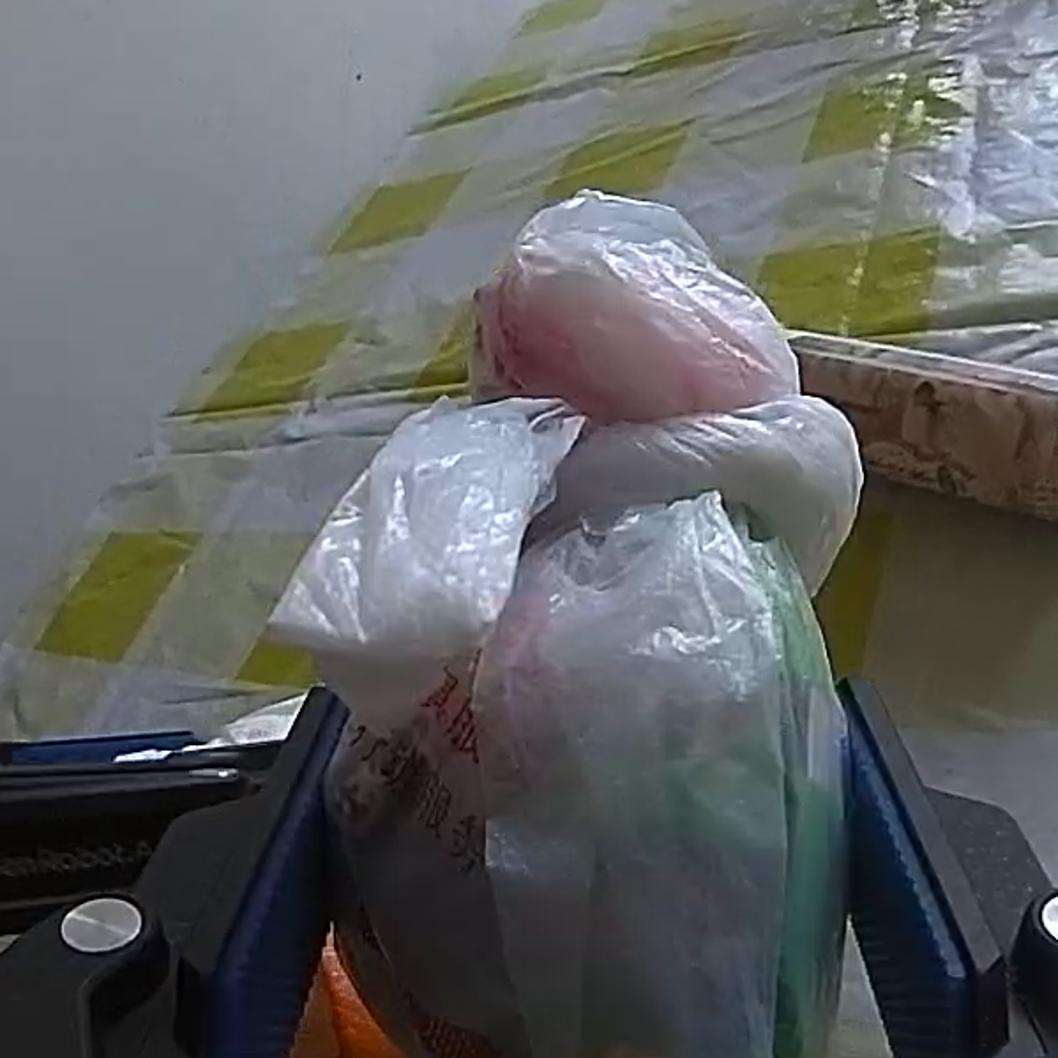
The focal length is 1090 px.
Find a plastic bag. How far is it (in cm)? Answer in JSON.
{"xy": [581, 795], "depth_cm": 8.6}
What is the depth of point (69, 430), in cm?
60.5
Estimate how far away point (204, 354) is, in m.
0.69
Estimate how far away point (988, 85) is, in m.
0.36
